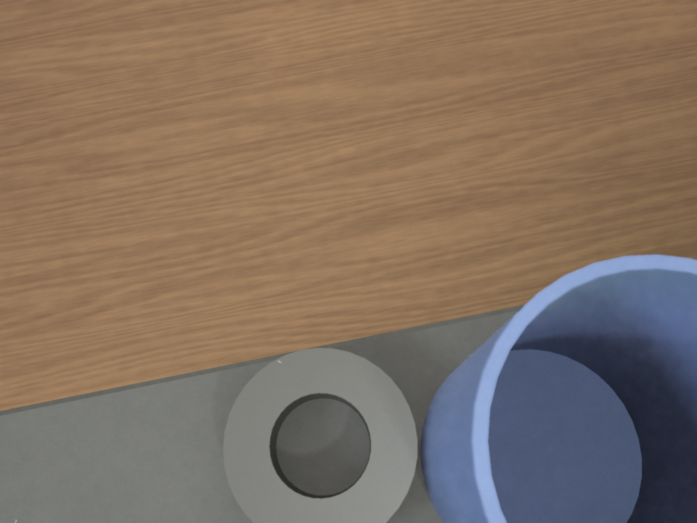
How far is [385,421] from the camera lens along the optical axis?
0.21 m

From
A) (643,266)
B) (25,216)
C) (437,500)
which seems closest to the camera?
(643,266)

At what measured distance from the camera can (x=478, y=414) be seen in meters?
0.13

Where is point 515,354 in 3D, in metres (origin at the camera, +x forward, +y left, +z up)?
(0.235, -0.058, -0.032)

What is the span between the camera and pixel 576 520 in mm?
219

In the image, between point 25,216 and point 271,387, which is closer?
point 271,387

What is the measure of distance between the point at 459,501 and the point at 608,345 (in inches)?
3.06

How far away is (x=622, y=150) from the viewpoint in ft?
3.65

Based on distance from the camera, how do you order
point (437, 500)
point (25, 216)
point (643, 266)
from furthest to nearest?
point (25, 216) > point (437, 500) > point (643, 266)

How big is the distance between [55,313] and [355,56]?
0.65 m

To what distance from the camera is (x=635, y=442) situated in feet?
0.74

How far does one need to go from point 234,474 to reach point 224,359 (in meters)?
0.83

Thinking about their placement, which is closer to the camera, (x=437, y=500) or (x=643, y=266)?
(x=643, y=266)

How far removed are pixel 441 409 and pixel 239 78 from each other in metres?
1.05

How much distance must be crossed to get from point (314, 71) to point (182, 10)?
266mm

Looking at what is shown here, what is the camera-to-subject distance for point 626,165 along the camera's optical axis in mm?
1104

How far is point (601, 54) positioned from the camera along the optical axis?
1163 millimetres

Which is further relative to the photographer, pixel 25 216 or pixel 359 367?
pixel 25 216

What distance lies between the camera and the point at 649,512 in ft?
0.68

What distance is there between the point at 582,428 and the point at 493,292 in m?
0.83

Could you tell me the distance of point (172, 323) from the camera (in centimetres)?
103.7

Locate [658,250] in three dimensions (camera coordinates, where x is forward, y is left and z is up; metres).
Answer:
(1.063, -0.487, 0.018)

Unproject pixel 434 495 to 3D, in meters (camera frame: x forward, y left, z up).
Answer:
(0.206, -0.026, -0.071)
